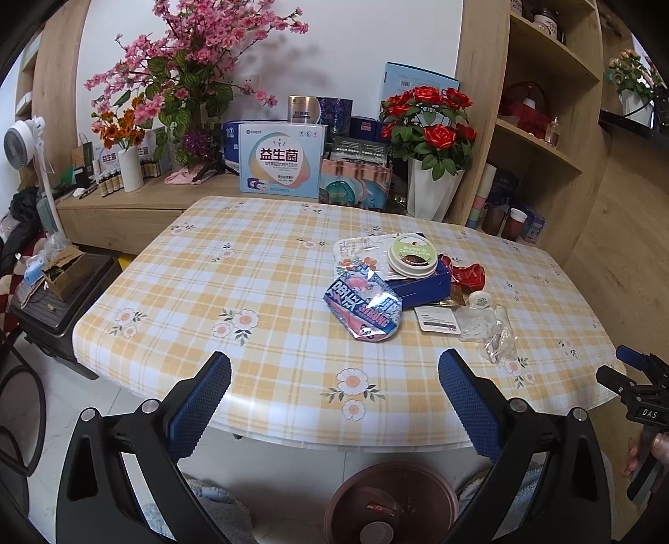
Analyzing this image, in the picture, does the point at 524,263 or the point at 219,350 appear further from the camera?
the point at 524,263

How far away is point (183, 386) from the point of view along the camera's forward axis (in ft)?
0.252

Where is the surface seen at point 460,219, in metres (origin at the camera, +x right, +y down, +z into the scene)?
(0.389, -0.180, 0.705)

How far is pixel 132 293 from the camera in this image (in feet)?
1.160

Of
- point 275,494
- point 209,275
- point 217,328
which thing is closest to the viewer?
point 217,328

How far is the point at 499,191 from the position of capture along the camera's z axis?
0.860 m

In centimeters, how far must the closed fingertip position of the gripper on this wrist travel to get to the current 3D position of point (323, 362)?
19.8

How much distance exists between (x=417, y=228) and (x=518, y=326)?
1.186ft

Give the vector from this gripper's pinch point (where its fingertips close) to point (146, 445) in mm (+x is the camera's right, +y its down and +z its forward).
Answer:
(-51, 11, -85)

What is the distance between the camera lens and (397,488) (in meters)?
0.478

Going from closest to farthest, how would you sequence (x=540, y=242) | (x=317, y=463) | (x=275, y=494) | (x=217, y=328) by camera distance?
1. (x=217, y=328)
2. (x=275, y=494)
3. (x=317, y=463)
4. (x=540, y=242)

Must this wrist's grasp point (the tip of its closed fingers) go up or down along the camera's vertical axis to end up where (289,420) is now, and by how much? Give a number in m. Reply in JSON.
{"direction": "down", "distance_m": 0.124}

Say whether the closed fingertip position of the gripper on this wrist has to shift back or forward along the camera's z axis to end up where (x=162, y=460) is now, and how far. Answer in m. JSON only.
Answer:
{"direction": "back", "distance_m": 0.088}

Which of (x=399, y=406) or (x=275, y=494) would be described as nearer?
(x=399, y=406)

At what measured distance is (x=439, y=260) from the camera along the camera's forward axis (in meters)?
0.432

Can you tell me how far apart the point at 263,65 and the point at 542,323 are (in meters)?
1.234

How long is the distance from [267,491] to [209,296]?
55.8cm

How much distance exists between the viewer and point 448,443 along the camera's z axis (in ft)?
0.798

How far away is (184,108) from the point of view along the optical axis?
700 mm

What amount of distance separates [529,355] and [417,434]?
0.885ft

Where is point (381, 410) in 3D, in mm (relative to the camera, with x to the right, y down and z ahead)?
(57, 154, 268)

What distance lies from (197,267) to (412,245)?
386 millimetres

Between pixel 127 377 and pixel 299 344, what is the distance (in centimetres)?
26.0

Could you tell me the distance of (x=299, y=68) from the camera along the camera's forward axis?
74.4 cm

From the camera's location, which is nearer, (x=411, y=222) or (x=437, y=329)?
(x=437, y=329)

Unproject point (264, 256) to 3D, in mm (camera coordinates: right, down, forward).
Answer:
(-131, -41, 477)

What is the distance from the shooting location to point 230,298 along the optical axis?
380 mm
